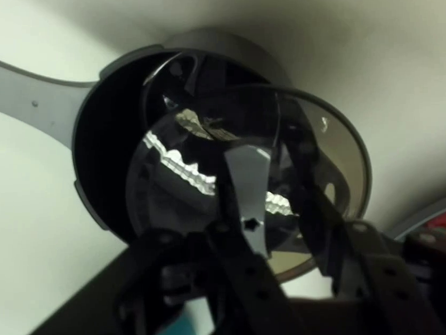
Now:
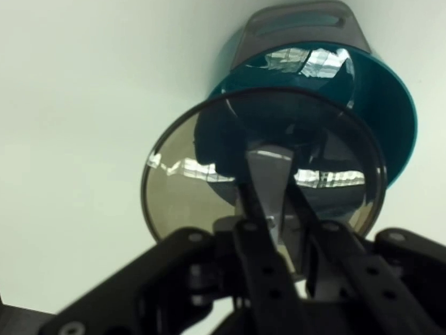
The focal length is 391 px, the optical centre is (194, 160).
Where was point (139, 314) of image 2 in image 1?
on the gripper
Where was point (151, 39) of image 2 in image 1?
[42, 256]
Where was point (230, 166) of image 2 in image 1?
moved
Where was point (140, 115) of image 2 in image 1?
[16, 293]
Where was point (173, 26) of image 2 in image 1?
[61, 255]
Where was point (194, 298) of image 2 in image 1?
on the gripper
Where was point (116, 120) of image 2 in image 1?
out of view
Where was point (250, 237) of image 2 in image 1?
on the gripper
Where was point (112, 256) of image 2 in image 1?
out of view
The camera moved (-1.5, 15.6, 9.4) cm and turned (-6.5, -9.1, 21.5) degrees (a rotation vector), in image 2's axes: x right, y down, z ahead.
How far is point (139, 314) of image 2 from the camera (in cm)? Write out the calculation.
In image 1: it moves with the camera, so can't triangulate
Estimated depth ≈ 9.2 cm
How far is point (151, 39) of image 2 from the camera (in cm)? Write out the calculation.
In image 1: (42, 256)
Lens distortion: small
Corrected for the turn = (42, 256) rotated by (6.5, 9.1, -21.5) degrees = (146, 243)
Parallax in y = 243 − 39 = 204 px
Pixels from centre = 243 − 160 = 83 px
Depth = (focal length × move down − pixels from centre × move ahead) ÷ parallax = (391 × 15.6 − 83 × 9.4) ÷ 204 = (6099.6 − 780.2) ÷ 204 = 5319.4 ÷ 204 = 26.1 cm
